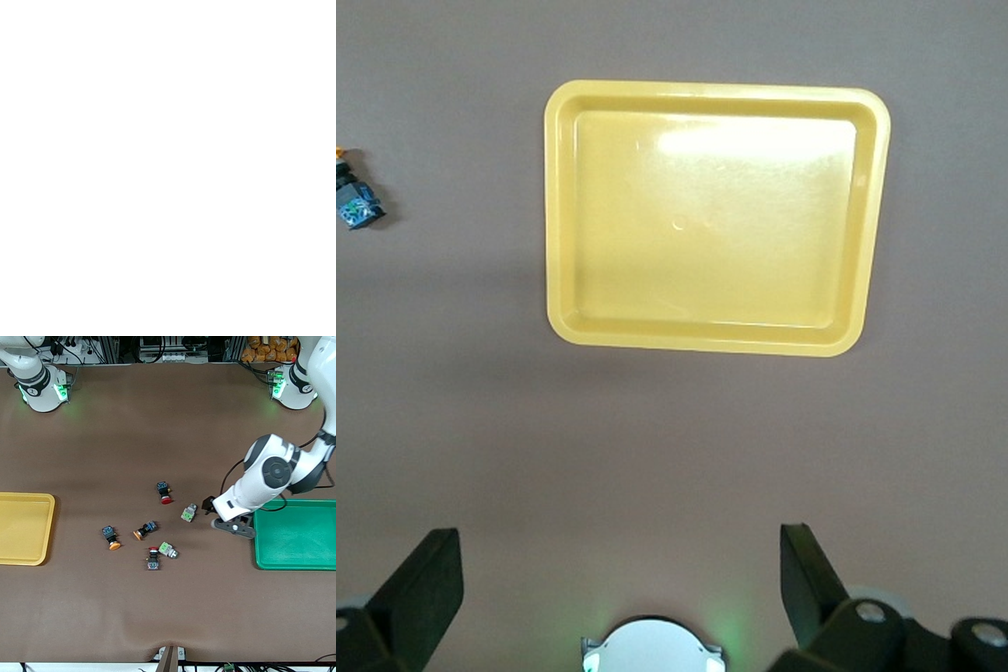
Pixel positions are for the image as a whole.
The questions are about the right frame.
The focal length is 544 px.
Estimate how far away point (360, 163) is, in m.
0.573
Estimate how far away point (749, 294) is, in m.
0.584
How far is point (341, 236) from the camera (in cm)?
59.5
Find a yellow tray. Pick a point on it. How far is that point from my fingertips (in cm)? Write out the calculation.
Where the fingertips would meet: at (621, 535), depth ≈ 16.4 cm
Yellow tray: at (715, 331), depth ≈ 58.5 cm
Forward = object depth − fingertip depth = 58.5 − 16.4 = 42.1 cm
Right of the fingertips ≈ 7.4 cm
Down from the fingertips ≈ -6.8 cm
Distance = √(forward² + right² + down²) = √(42.1² + 7.4² + (-6.8)²) = 43.3 cm
